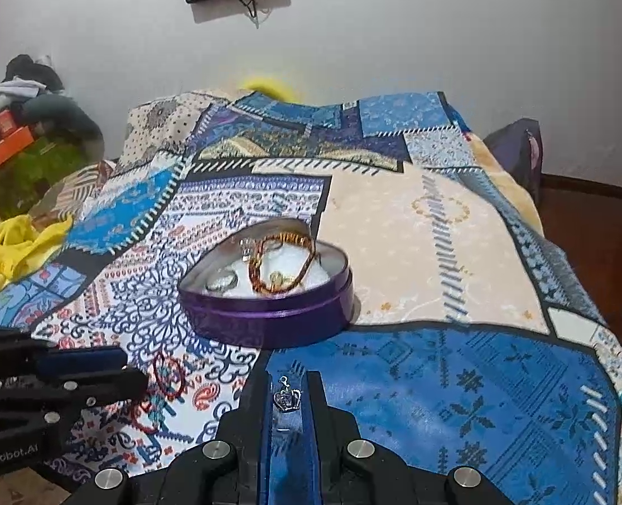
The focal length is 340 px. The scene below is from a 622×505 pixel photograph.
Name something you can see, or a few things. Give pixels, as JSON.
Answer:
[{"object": "small silver crown-shaped pendant", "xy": [287, 399]}]

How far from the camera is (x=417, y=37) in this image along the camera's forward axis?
118.0cm

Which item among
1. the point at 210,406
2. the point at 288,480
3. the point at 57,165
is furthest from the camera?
the point at 57,165

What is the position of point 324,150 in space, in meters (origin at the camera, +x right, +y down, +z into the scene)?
(0.018, -0.120, 0.391)

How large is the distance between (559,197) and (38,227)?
7.367 feet

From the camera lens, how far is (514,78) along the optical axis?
119.7cm

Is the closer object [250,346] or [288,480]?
[288,480]

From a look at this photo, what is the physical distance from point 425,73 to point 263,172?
4.145ft

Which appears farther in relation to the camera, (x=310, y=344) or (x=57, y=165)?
(x=57, y=165)

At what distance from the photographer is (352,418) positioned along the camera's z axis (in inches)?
3.51

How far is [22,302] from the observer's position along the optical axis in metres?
0.199

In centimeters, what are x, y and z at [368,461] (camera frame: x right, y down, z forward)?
(1.4, 4.7, 6.8)

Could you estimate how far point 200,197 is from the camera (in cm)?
35.1

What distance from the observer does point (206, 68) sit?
4.393 feet

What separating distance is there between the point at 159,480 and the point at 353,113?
2.673 feet

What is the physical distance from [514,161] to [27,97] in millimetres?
2208

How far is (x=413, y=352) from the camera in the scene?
0.537 feet

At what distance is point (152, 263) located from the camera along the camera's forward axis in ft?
0.914
